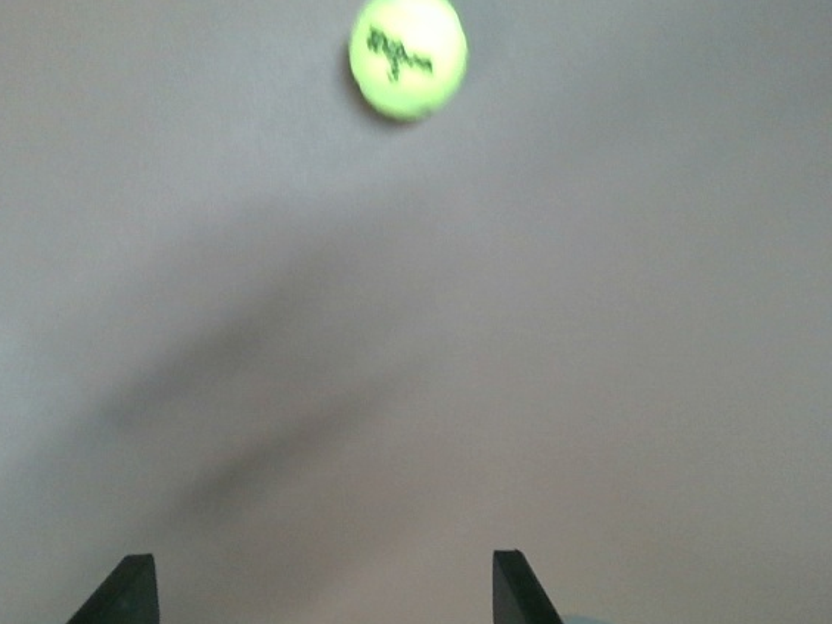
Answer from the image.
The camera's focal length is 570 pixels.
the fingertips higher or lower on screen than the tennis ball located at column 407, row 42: Lower.
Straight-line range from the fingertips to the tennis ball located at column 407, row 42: 0.27 metres.
